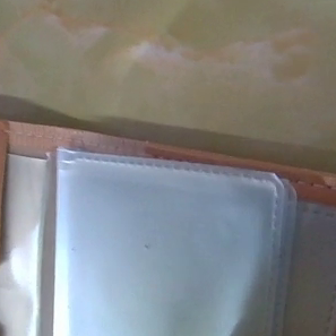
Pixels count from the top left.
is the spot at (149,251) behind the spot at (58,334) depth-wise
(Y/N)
N
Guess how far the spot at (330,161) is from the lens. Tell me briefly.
About 0.084 meters.
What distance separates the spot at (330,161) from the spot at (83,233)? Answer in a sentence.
That's roughly 0.062 meters.
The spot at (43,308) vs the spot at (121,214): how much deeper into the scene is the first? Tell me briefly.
Something like 0.020 meters.
